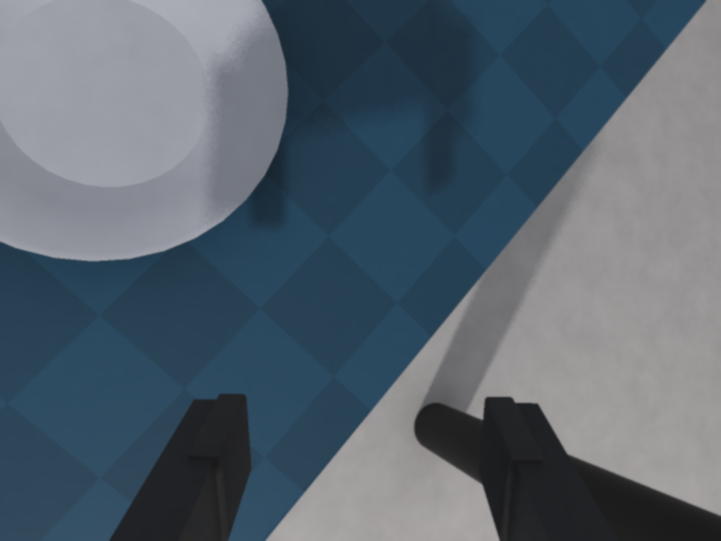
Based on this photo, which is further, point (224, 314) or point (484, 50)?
point (484, 50)

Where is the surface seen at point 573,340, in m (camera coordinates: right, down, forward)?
(0.456, 0.149, 1.089)

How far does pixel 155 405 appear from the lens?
0.721 ft

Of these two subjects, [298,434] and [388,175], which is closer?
[298,434]

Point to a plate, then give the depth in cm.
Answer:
[132,120], 22.2 cm

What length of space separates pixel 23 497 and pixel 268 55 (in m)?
0.210

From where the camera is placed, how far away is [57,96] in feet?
0.704

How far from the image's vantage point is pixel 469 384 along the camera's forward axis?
1012 millimetres

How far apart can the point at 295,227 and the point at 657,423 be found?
3.889 feet

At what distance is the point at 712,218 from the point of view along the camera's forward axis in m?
1.225

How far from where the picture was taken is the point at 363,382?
247 mm

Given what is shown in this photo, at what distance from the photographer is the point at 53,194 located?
207 millimetres

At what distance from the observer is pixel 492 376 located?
40.47 inches

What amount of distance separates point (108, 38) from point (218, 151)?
0.068 m

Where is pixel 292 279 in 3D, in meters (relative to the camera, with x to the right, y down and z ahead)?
(-0.032, 0.004, 0.241)

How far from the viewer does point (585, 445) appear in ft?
3.534

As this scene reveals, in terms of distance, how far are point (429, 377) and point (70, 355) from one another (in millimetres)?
836

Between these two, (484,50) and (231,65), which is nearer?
(231,65)
